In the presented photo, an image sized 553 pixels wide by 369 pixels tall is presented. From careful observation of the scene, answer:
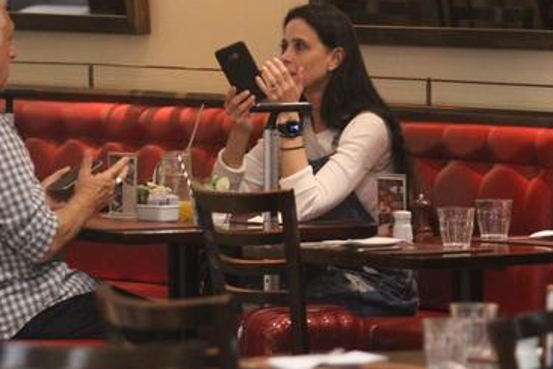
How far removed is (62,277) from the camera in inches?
506

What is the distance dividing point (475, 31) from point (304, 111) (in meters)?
2.10

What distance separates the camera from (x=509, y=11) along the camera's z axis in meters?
15.5

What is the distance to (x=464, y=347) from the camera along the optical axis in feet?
30.2

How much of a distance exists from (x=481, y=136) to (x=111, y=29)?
139 inches

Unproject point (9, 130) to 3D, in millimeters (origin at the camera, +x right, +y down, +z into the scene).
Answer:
(-745, -150, 12586)

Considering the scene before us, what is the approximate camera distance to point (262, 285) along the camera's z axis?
45.7 feet

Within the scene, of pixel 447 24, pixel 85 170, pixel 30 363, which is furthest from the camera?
pixel 447 24

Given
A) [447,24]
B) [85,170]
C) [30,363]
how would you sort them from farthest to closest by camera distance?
[447,24] → [85,170] → [30,363]

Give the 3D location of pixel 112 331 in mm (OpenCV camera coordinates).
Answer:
(-335, 301, 9201)

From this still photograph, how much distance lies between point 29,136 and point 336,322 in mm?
4828

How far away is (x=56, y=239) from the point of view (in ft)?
41.0

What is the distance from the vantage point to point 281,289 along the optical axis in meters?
13.4

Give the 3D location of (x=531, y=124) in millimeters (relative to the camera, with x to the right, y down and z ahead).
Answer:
(839, -197, 14854)

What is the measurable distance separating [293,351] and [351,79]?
2.08m

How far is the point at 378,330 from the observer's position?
533 inches

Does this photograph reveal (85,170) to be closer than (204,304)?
No

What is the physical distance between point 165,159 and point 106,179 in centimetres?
151

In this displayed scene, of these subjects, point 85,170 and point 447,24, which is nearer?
point 85,170

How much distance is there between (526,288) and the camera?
14.6 m

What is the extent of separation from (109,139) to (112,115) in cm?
10

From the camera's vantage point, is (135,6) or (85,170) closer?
(85,170)

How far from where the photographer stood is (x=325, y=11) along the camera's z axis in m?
14.2
